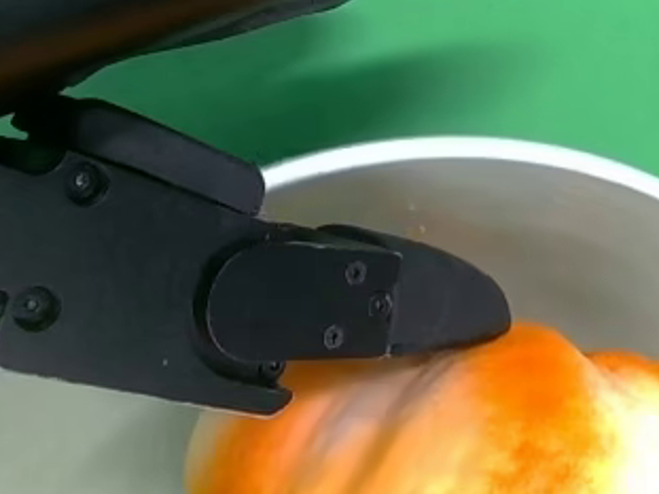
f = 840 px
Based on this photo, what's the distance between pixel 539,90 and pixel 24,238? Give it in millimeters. about 176 millimeters
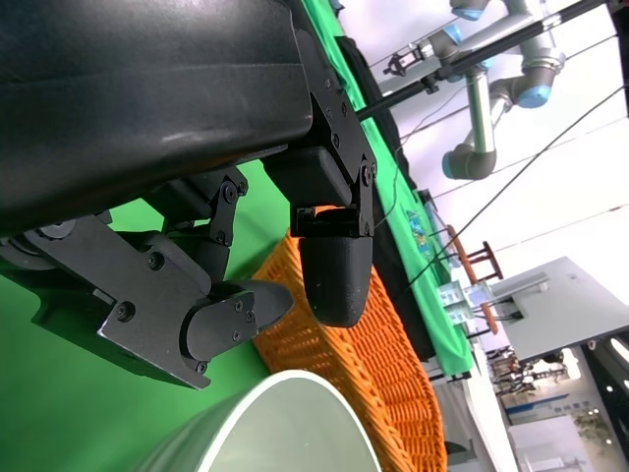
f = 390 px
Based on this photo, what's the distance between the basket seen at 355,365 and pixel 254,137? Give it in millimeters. about 232 millimeters
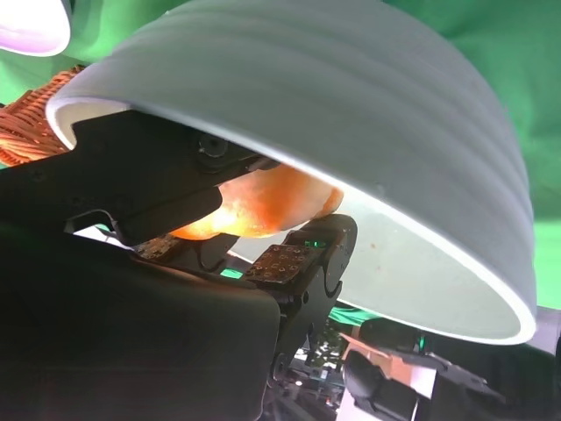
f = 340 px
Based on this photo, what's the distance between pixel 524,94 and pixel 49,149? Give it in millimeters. about 279 millimeters
